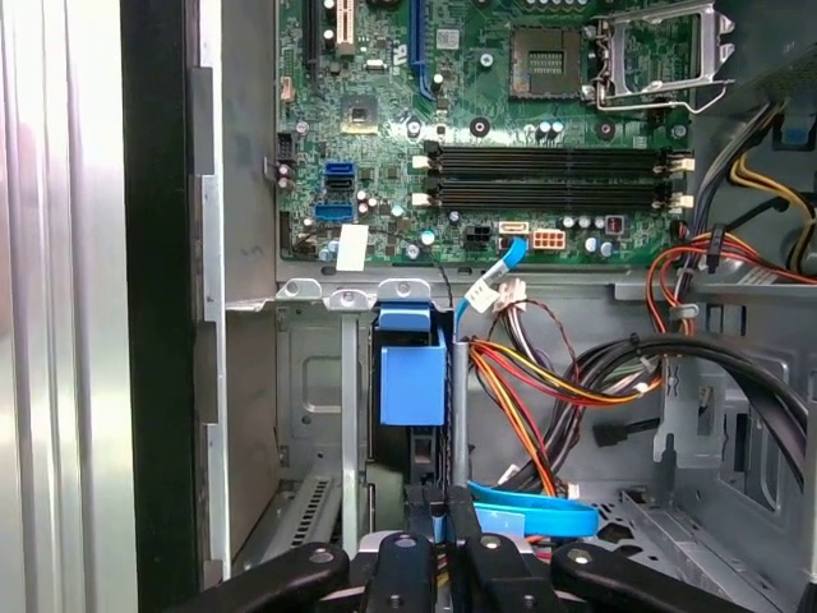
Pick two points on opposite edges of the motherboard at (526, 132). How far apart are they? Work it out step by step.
Actual span ≈ 24.1 cm
Opposite edges: (277, 132), (687, 132)
Apparent span = 687 - 277 = 410 px
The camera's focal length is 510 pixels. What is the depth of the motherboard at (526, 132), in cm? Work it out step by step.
Depth = focal length * actual span / apparent span = 510 * 24.1 / 410 = 30.0 cm
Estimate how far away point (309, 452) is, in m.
0.325
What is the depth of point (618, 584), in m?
0.097
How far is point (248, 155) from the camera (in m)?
0.255
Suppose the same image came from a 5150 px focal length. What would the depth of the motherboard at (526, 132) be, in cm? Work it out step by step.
Depth = focal length * actual span / apparent span = 5150 * 24.1 / 410 = 302.7 cm
